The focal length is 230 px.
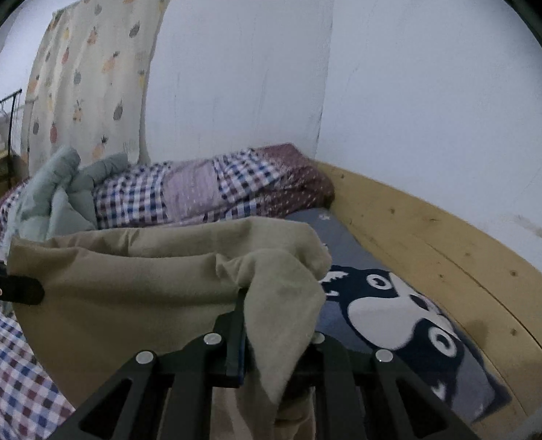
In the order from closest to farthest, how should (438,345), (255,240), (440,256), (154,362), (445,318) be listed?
(154,362), (255,240), (438,345), (445,318), (440,256)

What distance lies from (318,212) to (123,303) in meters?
0.829

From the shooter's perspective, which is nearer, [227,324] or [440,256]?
[227,324]

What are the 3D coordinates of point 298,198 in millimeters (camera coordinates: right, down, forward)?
(112, -88, 895)

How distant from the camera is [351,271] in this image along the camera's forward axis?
0.506 metres

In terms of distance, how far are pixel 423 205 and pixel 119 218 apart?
1020 millimetres

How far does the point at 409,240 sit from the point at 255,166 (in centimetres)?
62.0

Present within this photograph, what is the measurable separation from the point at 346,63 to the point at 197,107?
0.853 metres

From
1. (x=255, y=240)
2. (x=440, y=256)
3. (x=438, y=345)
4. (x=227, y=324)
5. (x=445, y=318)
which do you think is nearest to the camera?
(x=227, y=324)

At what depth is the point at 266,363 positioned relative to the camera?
0.070 meters

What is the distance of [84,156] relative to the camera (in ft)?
3.322

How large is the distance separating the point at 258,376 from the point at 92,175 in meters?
0.986

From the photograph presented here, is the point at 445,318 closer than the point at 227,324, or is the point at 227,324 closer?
the point at 227,324

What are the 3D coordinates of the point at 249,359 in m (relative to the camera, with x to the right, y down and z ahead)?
(-0.008, 0.054, 0.075)

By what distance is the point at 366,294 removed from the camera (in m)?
0.415

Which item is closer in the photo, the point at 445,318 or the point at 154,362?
the point at 154,362

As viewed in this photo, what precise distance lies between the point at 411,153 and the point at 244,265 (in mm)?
718

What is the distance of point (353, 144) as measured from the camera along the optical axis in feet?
3.100

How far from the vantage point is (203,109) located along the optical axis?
1108mm

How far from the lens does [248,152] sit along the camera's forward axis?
1030 mm

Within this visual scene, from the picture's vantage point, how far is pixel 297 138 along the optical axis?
126.5cm

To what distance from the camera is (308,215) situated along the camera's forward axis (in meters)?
0.869

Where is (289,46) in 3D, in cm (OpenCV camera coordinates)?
(12.2, -105.3, 105.3)
